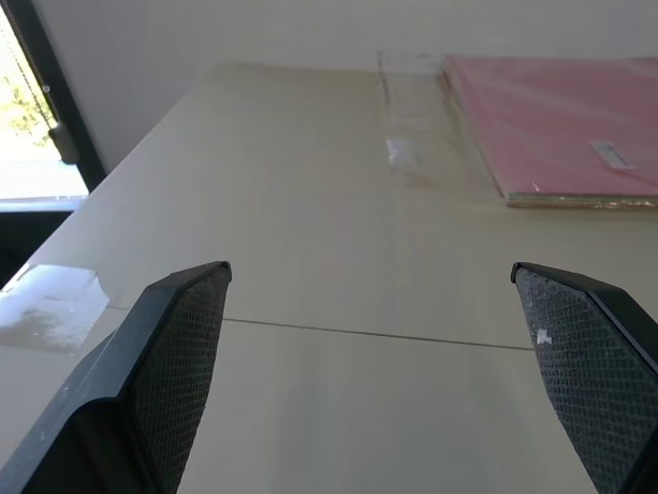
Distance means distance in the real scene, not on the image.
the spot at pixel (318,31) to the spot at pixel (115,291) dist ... 67 centimeters
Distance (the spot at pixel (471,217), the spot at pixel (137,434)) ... 29 centimeters
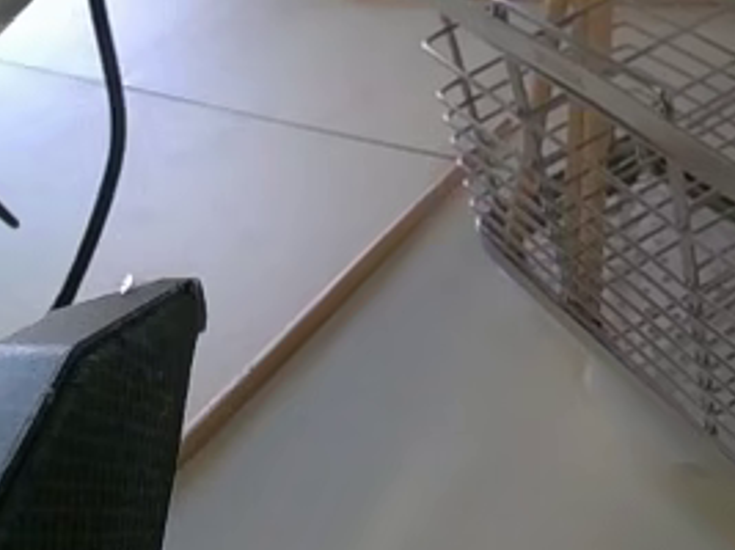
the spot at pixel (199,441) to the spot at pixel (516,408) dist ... 12 centimeters
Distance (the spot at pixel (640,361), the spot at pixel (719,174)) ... 16 centimeters
